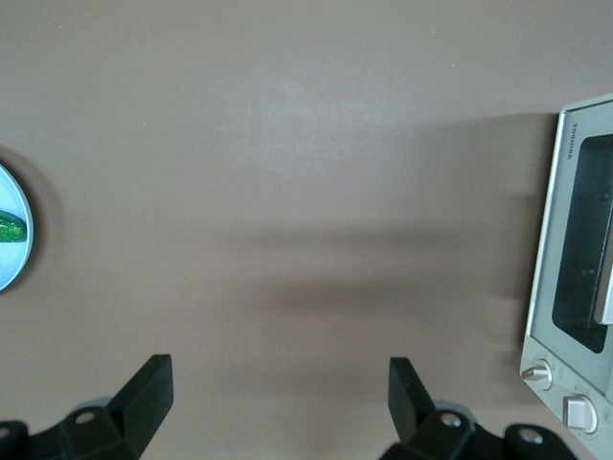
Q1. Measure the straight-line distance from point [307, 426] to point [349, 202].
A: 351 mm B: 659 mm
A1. A

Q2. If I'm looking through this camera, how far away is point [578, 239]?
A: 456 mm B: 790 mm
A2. A

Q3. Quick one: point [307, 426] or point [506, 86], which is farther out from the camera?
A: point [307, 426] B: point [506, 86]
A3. A

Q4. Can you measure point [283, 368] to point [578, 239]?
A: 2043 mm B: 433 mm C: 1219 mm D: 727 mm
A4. B

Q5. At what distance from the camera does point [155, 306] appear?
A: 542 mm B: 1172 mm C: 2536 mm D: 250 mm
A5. A

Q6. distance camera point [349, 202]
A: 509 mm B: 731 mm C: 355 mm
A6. A

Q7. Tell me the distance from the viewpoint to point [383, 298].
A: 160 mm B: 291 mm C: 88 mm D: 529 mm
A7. D

